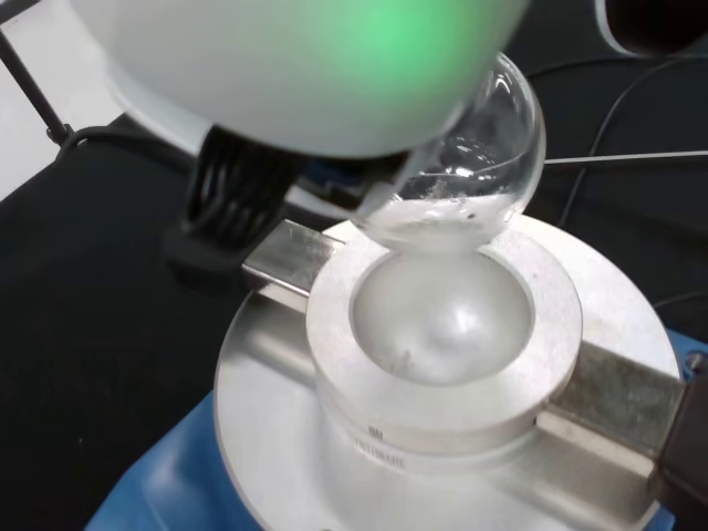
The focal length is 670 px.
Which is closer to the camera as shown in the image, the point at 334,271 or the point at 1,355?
the point at 334,271

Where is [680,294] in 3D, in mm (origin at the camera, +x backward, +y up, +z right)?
(-331, -14, 157)

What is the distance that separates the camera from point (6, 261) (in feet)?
1.281

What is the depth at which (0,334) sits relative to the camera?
0.356 metres

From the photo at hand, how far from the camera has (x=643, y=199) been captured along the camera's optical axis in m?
0.376

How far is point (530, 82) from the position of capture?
458mm

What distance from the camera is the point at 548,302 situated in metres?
0.190

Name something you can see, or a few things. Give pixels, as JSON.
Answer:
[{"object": "flask", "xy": [471, 166]}]

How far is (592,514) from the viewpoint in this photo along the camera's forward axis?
17.8 cm

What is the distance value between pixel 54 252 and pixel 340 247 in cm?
24.2

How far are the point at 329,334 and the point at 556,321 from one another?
6.3 cm

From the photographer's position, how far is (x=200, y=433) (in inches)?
9.47

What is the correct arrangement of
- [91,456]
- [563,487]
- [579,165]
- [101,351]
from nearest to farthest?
[563,487] → [91,456] → [101,351] → [579,165]

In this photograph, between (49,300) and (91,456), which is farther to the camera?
(49,300)

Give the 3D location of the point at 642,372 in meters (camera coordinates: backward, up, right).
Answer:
(-0.178, -0.028, 0.074)

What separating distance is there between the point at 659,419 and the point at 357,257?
0.308 feet

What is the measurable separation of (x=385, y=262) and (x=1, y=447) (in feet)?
0.711

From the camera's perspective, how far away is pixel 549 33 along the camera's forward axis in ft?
1.616
